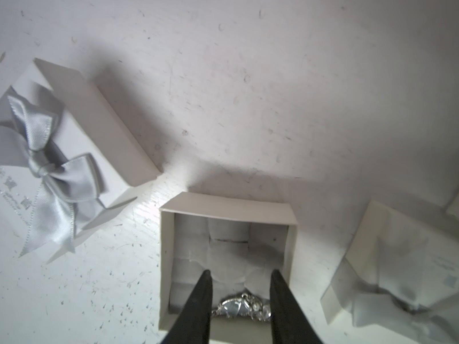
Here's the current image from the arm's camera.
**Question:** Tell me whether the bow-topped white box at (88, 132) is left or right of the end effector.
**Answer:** Left.

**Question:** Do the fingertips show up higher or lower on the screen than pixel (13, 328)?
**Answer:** Higher.

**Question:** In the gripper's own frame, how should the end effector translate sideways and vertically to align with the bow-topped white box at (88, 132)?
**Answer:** 7.7 centimeters to the left, 6.1 centimeters up.

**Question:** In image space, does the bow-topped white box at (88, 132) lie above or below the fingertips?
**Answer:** Above.

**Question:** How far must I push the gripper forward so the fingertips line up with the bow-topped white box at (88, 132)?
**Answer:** 3.1 centimeters.

